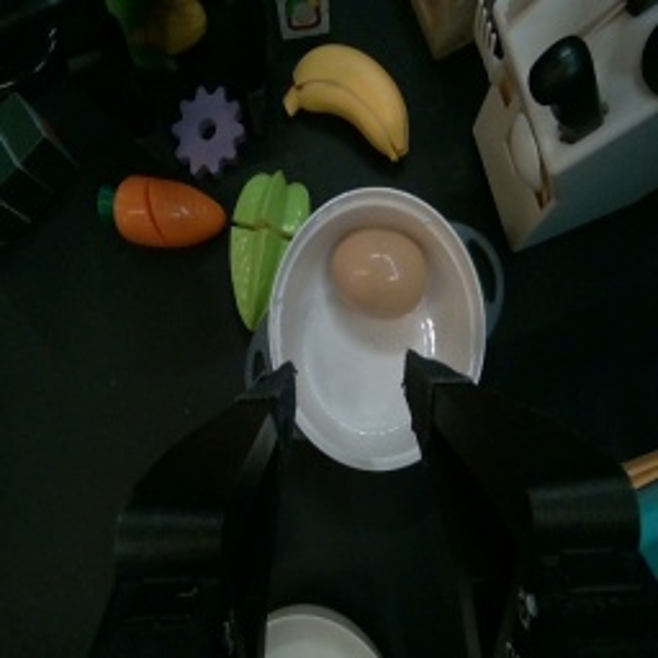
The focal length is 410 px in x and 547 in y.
Give the true size of the egg along its longest axis. A rough figure will do. Spell it out.
=> five centimetres
Camera-wise, the egg or the purple gear, which is closer?
=> the egg
